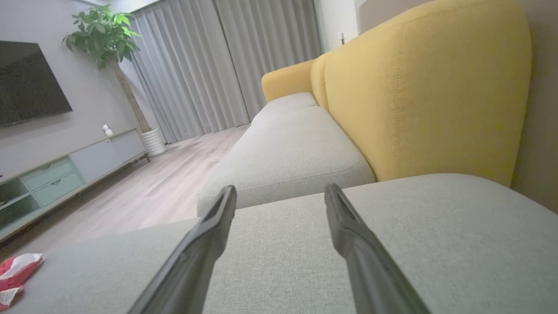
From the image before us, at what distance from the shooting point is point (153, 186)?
6.504 feet

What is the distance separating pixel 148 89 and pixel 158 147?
1.206 m

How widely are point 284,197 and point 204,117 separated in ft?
12.125

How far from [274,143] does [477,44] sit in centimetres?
64.9

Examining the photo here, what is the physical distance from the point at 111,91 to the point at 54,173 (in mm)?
1720

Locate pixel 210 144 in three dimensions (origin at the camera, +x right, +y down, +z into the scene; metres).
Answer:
(-0.957, -0.180, 3.098)

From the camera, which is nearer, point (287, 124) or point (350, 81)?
point (350, 81)

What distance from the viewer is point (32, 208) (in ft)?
5.350

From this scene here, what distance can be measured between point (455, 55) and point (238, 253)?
548 mm

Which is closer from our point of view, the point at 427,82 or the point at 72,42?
the point at 427,82

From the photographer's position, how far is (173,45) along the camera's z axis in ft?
11.796

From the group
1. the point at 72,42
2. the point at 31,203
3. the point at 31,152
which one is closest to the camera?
the point at 31,203

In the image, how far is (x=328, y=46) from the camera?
115.61 inches

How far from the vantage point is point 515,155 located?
0.497 metres

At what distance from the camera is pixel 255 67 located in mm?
3661

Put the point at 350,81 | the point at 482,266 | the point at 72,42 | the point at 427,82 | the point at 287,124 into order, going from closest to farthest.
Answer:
the point at 482,266 < the point at 427,82 < the point at 350,81 < the point at 287,124 < the point at 72,42

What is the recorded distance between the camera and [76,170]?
2022 millimetres

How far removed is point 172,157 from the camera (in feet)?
9.650

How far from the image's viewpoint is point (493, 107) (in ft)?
1.502

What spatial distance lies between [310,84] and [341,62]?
190.4 centimetres

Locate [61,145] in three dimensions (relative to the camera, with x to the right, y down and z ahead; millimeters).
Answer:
(-2338, -125, 2277)

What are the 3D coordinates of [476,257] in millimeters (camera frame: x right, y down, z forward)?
(223, 113, 233)
